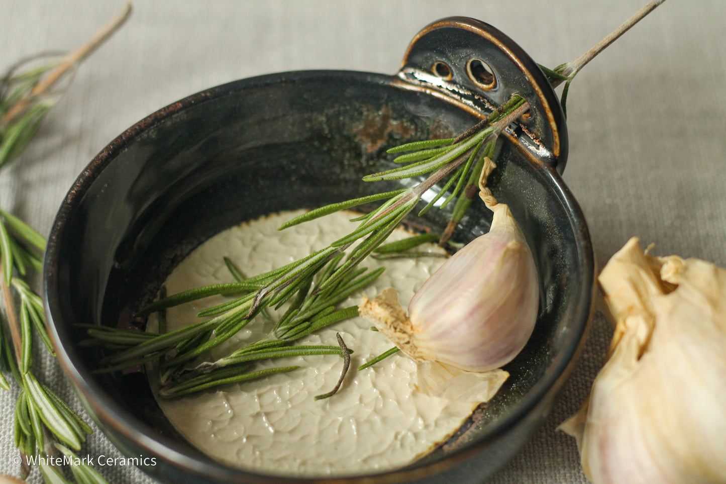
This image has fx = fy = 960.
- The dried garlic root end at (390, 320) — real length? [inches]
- 0.6 inches
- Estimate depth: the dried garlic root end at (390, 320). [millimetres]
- 182 millimetres
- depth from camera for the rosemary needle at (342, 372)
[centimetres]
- 19.5 centimetres
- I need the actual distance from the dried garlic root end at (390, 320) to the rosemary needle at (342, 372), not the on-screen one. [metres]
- 0.020 metres
